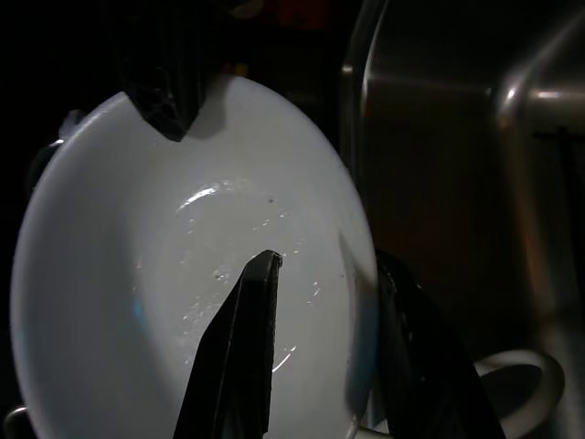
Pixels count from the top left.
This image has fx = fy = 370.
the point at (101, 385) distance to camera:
15 cm
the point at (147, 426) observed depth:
14 cm
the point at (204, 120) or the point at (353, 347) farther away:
the point at (204, 120)
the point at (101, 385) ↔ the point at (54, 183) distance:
8 cm
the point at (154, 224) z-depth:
16 cm
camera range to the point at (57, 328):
15 cm
